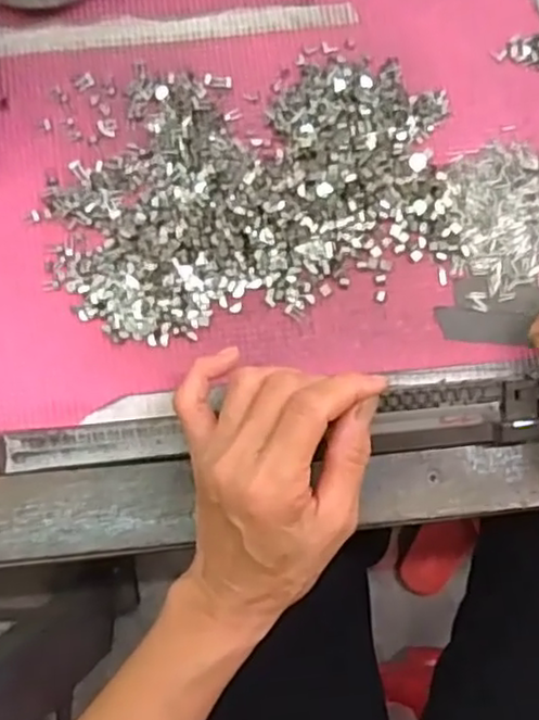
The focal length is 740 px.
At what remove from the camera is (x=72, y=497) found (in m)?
0.388

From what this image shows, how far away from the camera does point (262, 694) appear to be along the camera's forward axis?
0.526 metres

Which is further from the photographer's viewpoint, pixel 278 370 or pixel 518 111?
pixel 518 111

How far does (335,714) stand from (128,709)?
25.8cm

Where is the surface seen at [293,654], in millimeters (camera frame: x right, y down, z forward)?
(18, 221, 545)

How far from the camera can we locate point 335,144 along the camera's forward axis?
40.9 centimetres

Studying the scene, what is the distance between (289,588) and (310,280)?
16.1 cm

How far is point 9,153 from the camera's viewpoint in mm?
422

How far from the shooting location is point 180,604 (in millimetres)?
355

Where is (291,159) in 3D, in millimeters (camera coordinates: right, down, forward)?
(13, -110, 412)

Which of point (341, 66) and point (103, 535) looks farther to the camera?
point (341, 66)

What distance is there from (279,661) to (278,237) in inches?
12.59

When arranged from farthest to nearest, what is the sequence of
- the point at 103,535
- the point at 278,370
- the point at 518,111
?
the point at 518,111 > the point at 103,535 > the point at 278,370

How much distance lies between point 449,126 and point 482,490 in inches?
8.14

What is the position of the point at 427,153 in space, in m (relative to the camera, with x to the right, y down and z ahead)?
(0.090, -0.116, 0.414)

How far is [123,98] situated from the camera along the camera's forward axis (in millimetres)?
428

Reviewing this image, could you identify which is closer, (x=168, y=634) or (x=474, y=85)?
(x=168, y=634)

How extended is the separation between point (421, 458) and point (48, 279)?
220 millimetres

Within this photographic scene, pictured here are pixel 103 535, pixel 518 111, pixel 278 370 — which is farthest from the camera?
pixel 518 111

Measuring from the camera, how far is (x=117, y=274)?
1.308ft

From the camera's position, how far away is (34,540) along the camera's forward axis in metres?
0.384

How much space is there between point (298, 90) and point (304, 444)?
217 mm

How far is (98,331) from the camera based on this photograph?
39.4 centimetres
